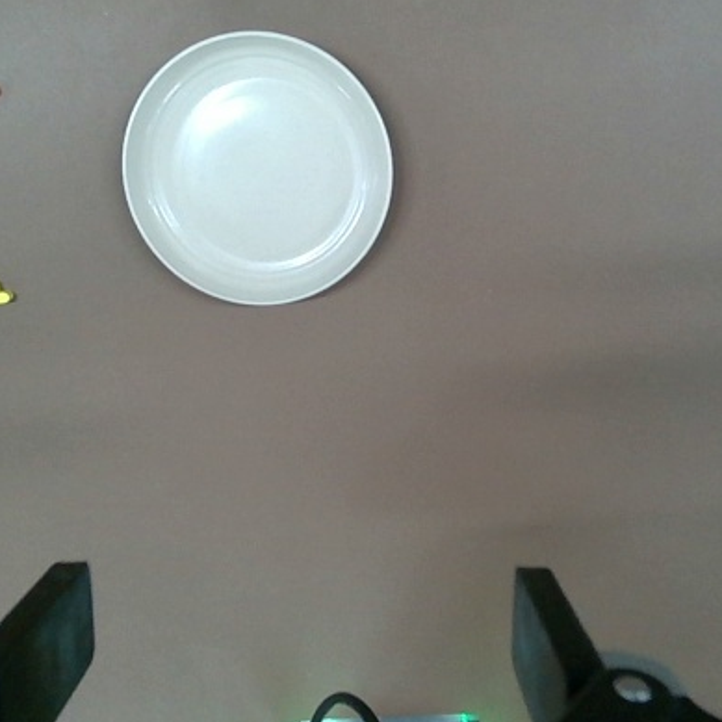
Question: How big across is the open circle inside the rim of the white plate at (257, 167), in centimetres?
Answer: Approx. 18.7 centimetres.

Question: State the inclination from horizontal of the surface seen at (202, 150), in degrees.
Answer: Approx. 2 degrees.

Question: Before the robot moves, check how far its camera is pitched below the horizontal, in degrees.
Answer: Approx. 71 degrees.

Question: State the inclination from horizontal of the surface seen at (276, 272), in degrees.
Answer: Approx. 22 degrees.

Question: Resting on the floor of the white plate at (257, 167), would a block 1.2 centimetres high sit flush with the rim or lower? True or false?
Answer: True.

